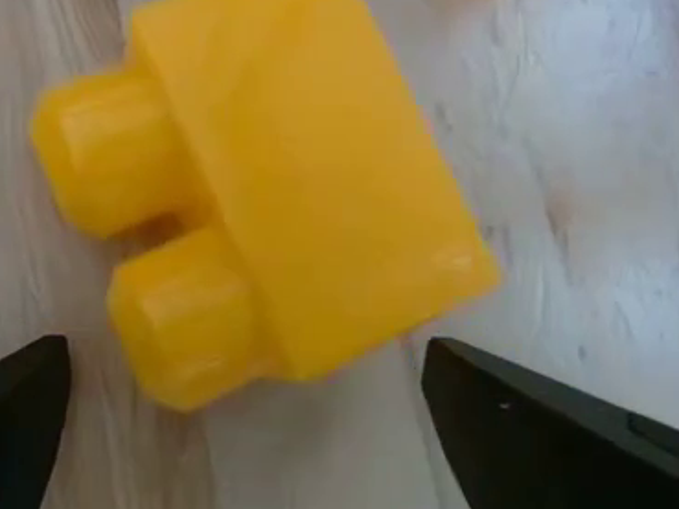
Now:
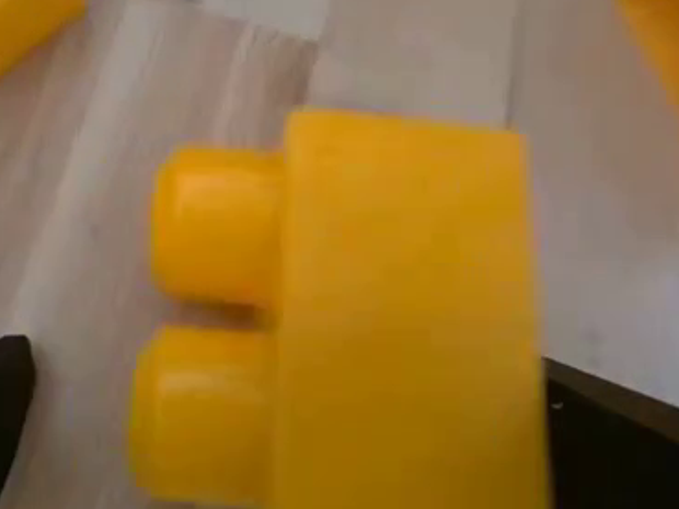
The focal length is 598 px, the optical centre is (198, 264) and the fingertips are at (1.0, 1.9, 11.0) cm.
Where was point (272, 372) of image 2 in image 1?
[232, 252]
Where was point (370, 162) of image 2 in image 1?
[227, 24]
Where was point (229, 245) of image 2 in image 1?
[134, 160]
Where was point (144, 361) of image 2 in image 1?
[120, 302]
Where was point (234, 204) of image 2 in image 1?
[122, 126]
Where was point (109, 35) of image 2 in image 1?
out of view
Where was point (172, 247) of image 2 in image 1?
[83, 191]
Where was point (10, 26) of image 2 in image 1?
out of view
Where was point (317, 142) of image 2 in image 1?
[168, 31]
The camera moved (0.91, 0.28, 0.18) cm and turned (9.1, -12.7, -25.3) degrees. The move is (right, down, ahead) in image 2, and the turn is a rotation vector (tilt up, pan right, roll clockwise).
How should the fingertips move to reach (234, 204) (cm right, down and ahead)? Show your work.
Same point in image 1: (122, 126)
Lens distortion: small
Corrected for the turn = (122, 126) rotated by (-9.1, 12.7, 25.3) degrees = (296, 230)
Parallax in x = 296 − 234 = 62 px
Pixels from centre = 296 − 198 = 98 px
Depth = (focal length × move right − pixels from centre × move ahead) ÷ parallax = (598 × 0.91 − 98 × 0.18) ÷ 62 = (544.18 − 17.64) ÷ 62 = 526.54 ÷ 62 = 8.5 cm
Right of the camera = (x − centre x) × depth ÷ focal length = (234 − 198) × 8.5 ÷ 598 = 0.5 cm
Down from the camera = (y − centre y) × depth ÷ focal length = (204 − 264) × 8.5 ÷ 598 = -0.9 cm
Offset = (right, down, depth) − fingertips = (0.5, -0.9, 8.5) − (1.0, 1.9, 11.0) = (-0.5, -2.8, -2.5) cm
If I closed now, would that point be between the fingertips? no
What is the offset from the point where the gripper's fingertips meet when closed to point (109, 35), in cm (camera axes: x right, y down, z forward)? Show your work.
Same point in image 1: out of view, so can't triangulate
Depth by eye ≈ 13.2 cm
Right of the camera = (x − centre x) × depth ÷ focal length = (109 − 198) × 13.2 ÷ 598 = -2.0 cm
Down from the camera = (y − centre y) × depth ÷ focal length = (35 − 264) × 13.2 ÷ 598 = -5.1 cm
Offset = (right, down, depth) − fingertips = (-2.0, -5.1, 13.2) − (1.0, 1.9, 11.0) = (-3.0, -7.0, 2.2) cm
If I closed now, would that point be between the fingertips? no
